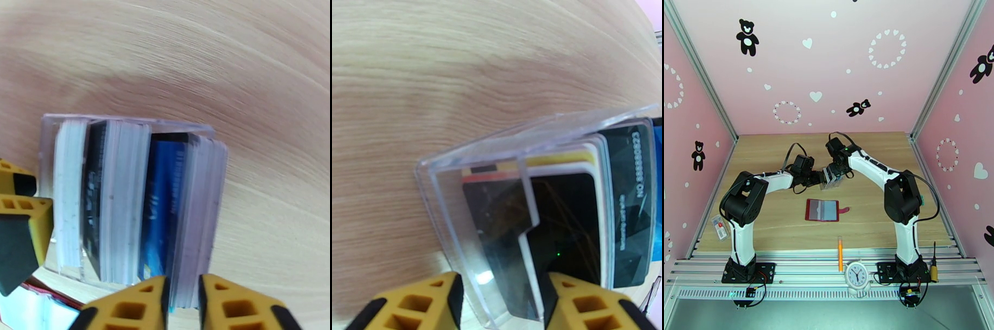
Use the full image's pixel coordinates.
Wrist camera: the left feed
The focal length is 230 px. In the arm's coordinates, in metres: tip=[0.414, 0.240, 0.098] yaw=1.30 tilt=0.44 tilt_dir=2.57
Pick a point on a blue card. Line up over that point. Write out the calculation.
Blue card: pixel (160, 207)
Spot straight below the gripper: (183, 276)
Error right in the picture ≈ -0.009 m
Error up in the picture ≈ 0.032 m
Picture right, in the arm's axes = (cos(yaw), sin(yaw)) = (cos(1.30), sin(1.30)) = (0.267, 0.964)
Picture up, in the arm's axes = (-sin(yaw), cos(yaw)) = (-0.964, 0.267)
Move = error right × picture right + error up × picture up = -0.009 × (0.267, 0.964) + 0.032 × (-0.964, 0.267) = (-0.033, 0.000) m
Target = tip + move = (0.414, 0.240) + (-0.033, 0.000) = (0.381, 0.240) m
Distance to move = √((-0.033)² + 0.000²) = 0.033 m
Lined up before the move (within 0.02 m)? 0.033 ≥ 0.02, so no
